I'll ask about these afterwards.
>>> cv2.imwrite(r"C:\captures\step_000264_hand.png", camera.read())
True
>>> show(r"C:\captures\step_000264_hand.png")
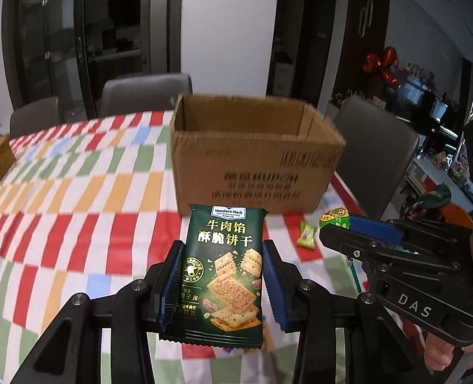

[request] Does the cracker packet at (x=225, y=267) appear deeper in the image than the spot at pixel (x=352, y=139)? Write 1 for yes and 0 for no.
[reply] 0
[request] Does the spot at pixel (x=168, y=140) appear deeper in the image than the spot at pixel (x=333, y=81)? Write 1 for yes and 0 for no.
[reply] 0
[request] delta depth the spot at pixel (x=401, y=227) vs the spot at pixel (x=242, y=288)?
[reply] About 3.2 centimetres.
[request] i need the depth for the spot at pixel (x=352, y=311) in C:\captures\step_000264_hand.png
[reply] Estimated at 6.6 centimetres.
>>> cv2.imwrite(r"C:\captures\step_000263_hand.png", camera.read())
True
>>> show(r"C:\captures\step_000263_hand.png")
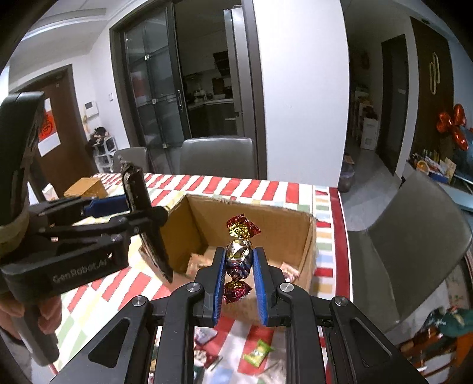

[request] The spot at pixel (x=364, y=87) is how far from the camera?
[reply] Estimated at 238.9 centimetres.
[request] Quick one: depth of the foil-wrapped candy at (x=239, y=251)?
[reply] I'd estimate 11.5 centimetres.
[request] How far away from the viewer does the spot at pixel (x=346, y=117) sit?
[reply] Estimated at 99.1 centimetres.
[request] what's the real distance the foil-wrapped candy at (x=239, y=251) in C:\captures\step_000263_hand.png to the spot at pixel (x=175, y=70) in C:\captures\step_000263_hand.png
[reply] Just about 170.4 centimetres.
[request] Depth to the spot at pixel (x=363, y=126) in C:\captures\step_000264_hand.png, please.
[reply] It's about 67.9 centimetres away.
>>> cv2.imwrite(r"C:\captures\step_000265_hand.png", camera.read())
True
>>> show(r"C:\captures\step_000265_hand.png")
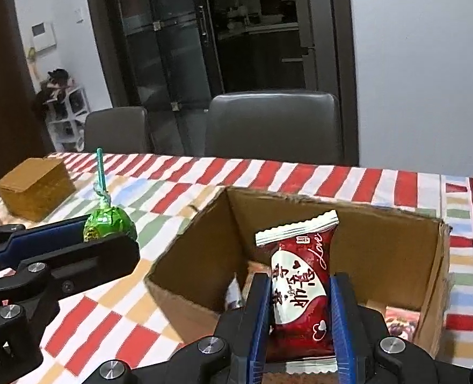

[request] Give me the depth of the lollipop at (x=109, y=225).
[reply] I'd estimate 14.1 centimetres.
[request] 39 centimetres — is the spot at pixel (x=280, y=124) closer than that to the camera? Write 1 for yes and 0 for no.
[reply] 0
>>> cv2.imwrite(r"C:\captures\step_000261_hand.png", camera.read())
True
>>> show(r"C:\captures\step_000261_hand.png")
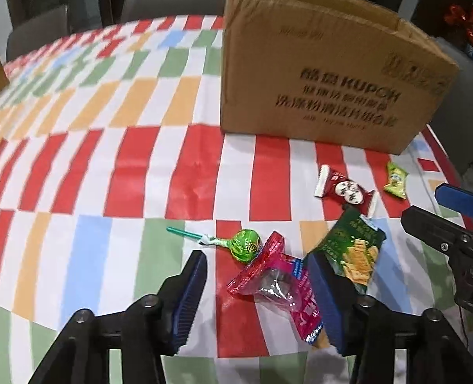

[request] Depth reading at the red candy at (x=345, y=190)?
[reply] 20.4 centimetres or so.
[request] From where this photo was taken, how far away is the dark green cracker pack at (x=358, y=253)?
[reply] The dark green cracker pack at (x=358, y=253) sits about 16.0 centimetres away.
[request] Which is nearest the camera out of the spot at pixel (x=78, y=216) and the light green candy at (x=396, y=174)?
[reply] The spot at pixel (x=78, y=216) is closer.
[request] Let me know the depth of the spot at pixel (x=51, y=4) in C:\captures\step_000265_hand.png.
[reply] 187.4 centimetres from the camera.
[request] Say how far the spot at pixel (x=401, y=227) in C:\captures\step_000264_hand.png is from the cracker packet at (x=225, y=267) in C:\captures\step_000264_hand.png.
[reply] I'd say 14.4 centimetres.
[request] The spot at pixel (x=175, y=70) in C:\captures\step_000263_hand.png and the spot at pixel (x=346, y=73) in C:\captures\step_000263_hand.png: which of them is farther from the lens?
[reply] the spot at pixel (x=175, y=70) in C:\captures\step_000263_hand.png
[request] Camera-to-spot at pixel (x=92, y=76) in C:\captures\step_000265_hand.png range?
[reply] About 202.4 centimetres.
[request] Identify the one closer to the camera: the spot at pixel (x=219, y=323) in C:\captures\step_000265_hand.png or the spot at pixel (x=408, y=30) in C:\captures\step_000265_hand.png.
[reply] That's the spot at pixel (x=219, y=323) in C:\captures\step_000265_hand.png.
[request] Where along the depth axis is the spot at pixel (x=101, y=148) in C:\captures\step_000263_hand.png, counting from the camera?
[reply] About 168.0 centimetres from the camera.
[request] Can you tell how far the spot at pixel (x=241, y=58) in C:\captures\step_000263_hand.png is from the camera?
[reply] Somewhere near 108.6 centimetres.
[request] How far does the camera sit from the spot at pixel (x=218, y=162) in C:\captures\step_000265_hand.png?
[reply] 76.9 centimetres or so.
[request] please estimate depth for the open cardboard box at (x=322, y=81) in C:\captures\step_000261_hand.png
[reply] Looks like 18.5 centimetres.
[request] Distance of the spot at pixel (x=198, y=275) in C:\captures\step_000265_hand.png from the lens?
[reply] 33.5 centimetres.
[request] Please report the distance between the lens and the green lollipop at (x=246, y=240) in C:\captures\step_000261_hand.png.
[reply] The green lollipop at (x=246, y=240) in C:\captures\step_000261_hand.png sits about 17.0 centimetres away.
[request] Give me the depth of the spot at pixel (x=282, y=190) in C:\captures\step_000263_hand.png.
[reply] Around 58.0 centimetres.
